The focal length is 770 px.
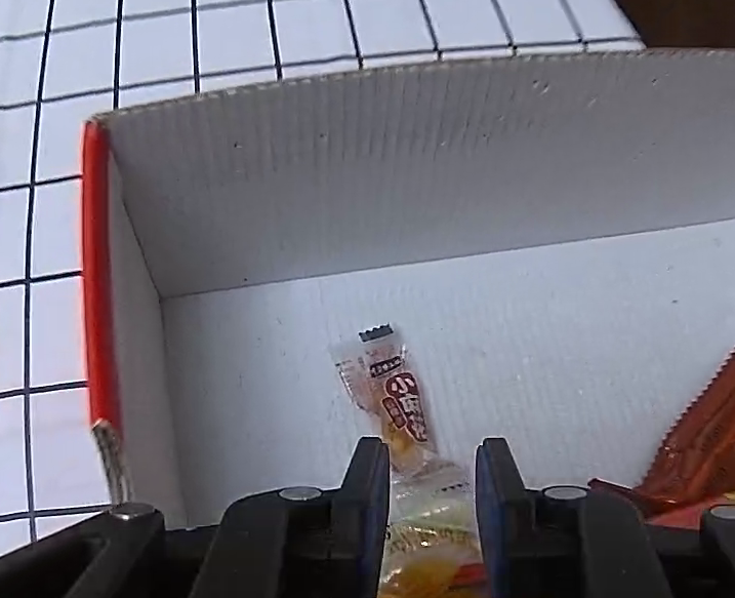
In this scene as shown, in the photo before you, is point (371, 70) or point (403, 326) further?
point (403, 326)

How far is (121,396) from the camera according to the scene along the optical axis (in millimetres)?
177

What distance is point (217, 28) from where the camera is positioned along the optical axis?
1.184 ft

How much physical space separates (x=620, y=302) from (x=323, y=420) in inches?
5.09

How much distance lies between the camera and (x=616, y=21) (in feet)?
1.25

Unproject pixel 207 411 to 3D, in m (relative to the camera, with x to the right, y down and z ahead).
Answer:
(-0.058, 0.041, 0.273)

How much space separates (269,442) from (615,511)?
0.19 m

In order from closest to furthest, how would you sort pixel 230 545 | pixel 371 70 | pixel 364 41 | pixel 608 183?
pixel 230 545
pixel 371 70
pixel 608 183
pixel 364 41

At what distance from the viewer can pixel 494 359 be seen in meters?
0.29

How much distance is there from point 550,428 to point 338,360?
0.272ft

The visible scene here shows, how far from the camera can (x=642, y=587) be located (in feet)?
0.24

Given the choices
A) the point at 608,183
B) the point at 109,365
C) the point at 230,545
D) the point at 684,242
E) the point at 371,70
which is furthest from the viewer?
the point at 684,242

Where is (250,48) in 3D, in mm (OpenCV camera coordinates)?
(-58, -120, 355)

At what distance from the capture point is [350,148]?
234 mm

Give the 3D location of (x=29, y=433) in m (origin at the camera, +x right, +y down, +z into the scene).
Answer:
(-0.128, 0.051, 0.268)

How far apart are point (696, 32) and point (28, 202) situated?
1527 millimetres

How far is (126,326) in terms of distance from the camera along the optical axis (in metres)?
0.20

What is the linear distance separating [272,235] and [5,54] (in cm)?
20.1

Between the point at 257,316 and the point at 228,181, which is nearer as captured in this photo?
the point at 228,181

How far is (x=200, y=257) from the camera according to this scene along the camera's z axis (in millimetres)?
268

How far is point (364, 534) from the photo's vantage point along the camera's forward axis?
0.322ft

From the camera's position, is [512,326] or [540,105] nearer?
[540,105]

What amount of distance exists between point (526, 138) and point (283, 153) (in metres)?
0.08
